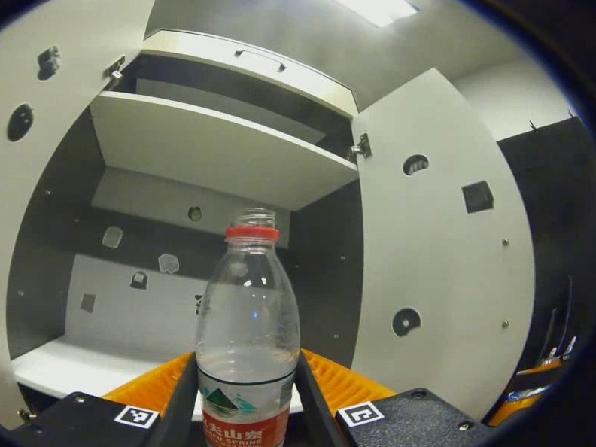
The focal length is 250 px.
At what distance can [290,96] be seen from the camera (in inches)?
16.89

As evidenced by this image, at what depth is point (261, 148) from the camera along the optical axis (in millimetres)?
386

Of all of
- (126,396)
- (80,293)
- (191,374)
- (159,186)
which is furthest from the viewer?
(159,186)

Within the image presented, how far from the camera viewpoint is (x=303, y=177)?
1.552 feet

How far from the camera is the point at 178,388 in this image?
7.9 centimetres

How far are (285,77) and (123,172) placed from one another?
1.400 feet

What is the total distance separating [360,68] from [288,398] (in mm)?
660

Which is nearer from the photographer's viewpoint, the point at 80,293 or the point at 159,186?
the point at 80,293

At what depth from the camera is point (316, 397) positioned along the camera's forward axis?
84 mm

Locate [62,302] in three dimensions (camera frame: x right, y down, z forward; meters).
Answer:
(-0.435, 0.169, 0.265)

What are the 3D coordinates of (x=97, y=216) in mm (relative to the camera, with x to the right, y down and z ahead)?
(-412, -25, 374)

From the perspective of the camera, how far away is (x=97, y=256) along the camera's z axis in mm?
356

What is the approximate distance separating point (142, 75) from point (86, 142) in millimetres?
200

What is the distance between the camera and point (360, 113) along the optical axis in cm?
46.0

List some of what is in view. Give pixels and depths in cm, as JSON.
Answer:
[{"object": "bottle", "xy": [247, 346], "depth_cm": 9.9}]

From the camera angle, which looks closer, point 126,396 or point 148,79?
point 126,396

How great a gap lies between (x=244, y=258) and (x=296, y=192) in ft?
1.42

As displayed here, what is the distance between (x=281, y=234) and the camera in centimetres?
61.8
